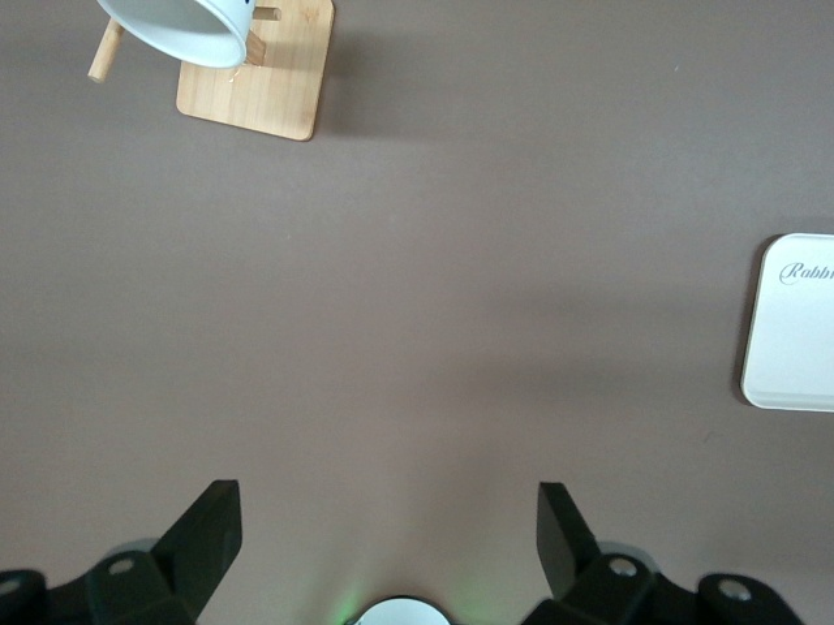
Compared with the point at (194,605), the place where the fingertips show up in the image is higher.
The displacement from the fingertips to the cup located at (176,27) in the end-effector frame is 6.5 inches left, 10.0 inches up and 8.6 inches forward.
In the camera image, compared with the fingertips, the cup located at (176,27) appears higher.
